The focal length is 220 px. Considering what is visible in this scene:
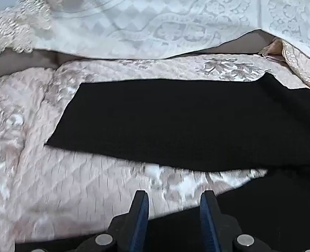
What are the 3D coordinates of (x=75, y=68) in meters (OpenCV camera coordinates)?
(-0.176, -0.127, 0.460)

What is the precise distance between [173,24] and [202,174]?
33.1cm

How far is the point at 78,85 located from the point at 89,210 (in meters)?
0.26

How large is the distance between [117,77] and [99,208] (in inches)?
10.34

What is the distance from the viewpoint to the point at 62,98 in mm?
375

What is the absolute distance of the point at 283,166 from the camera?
9.07 inches

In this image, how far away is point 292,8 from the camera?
429 millimetres

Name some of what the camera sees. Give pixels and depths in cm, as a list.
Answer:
- pants (213, 121): 29.1 cm

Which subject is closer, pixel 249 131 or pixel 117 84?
pixel 249 131

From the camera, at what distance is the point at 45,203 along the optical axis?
220mm

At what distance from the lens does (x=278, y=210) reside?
0.630 ft

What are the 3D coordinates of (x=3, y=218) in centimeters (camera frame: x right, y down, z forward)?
(-19.3, 11.1, 21.6)

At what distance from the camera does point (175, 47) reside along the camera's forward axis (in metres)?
0.46

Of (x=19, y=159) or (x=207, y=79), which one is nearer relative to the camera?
(x=19, y=159)

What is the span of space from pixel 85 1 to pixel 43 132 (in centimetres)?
27.9

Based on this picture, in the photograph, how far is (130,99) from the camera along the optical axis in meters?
0.34

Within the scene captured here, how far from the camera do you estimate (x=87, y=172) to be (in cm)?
24.9
